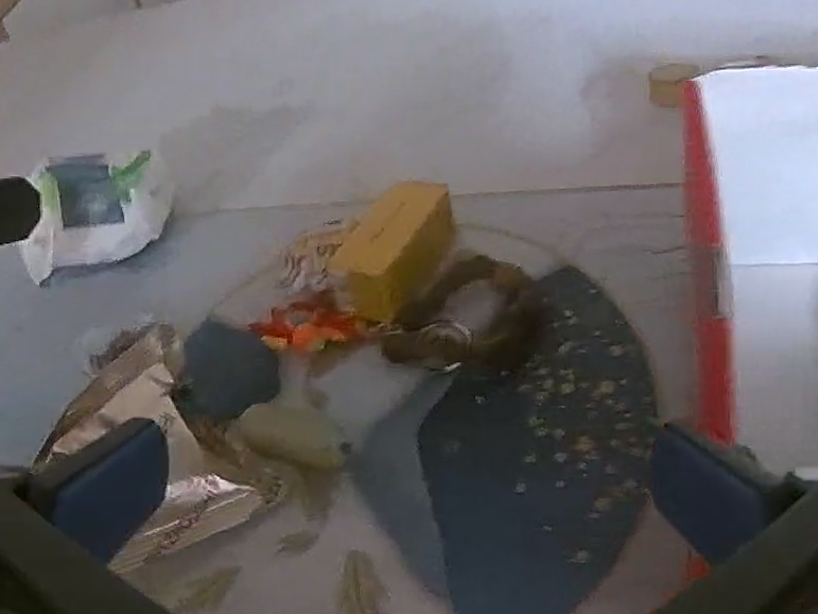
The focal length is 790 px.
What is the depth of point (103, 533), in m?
0.10
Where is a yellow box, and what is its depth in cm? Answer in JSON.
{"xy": [386, 260], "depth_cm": 36.1}
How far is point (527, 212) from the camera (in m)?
0.42
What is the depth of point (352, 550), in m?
0.30
